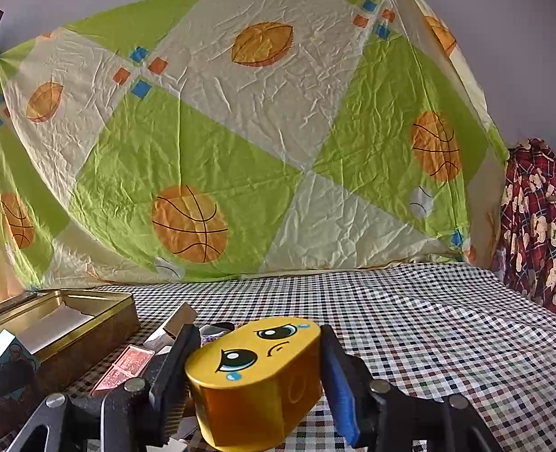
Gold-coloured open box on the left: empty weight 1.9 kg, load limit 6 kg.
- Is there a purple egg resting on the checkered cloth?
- No, there isn't one.
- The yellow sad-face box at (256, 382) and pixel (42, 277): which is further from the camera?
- Pixel (42, 277).
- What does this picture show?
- A robot gripper holds a yellow object with a sad cartoon face over a checkered cloth, with a patterned sheet hanging behind it.
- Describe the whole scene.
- A black gripper is around a yellow block-like object with a teary cartoon face, above a surface covered in black and white checkered cloth. To the left are a gold-coloured open box and a pile of small items, including a red patterned card or pack. Behind them hangs a wrinkled green and cream sheet printed with balls, and a dark red patterned fabric hangs at the right.
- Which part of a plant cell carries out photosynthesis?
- The chloroplast.
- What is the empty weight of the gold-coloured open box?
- The gold-coloured open box weighs 1.9 kg when empty.
